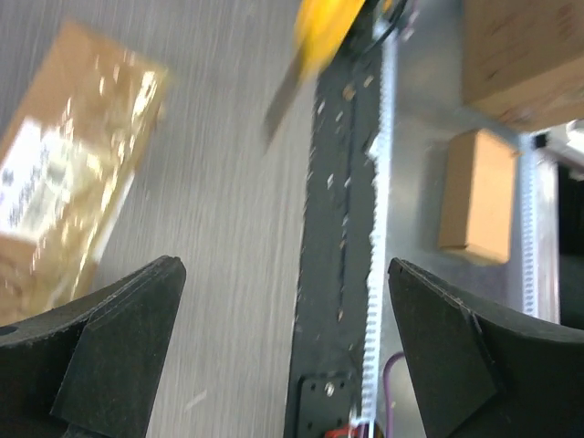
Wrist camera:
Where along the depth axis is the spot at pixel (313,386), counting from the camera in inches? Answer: 15.9
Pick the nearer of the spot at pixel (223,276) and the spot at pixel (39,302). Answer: spot at pixel (39,302)
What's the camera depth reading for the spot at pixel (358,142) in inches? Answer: 18.6
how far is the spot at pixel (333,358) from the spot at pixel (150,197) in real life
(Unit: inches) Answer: 10.6
